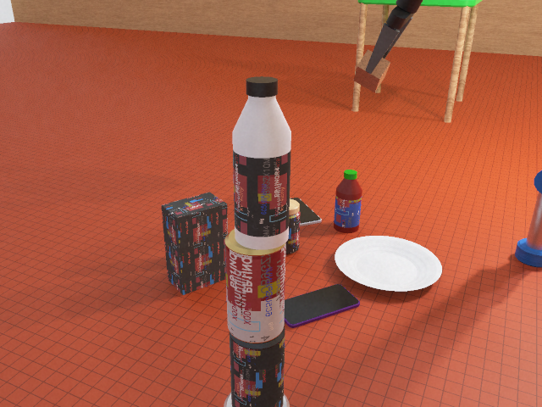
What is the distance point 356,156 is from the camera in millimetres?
1695

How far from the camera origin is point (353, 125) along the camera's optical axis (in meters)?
2.009

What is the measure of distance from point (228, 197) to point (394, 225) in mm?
444

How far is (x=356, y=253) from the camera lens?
111.4 centimetres

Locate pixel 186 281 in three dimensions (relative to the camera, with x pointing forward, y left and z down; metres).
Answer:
(0.976, 0.161, 0.150)

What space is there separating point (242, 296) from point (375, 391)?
34.3 cm

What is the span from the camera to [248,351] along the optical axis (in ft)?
1.895

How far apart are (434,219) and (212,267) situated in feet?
1.974

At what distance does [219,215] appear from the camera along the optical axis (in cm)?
96.7

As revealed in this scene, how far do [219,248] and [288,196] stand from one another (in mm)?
498

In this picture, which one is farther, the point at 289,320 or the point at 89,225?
the point at 89,225

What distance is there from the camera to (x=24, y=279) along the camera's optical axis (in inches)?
40.36

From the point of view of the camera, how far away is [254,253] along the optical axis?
0.523 meters

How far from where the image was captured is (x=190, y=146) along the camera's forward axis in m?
1.776

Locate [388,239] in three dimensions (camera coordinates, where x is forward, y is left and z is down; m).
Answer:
(1.153, -0.263, 0.081)

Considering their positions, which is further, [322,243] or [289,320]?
[322,243]

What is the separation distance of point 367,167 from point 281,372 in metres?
1.080

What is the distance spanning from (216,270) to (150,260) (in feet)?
0.570

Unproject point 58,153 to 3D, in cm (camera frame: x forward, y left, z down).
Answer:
(170.4, 71.3, -16.9)

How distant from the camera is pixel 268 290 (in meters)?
0.545
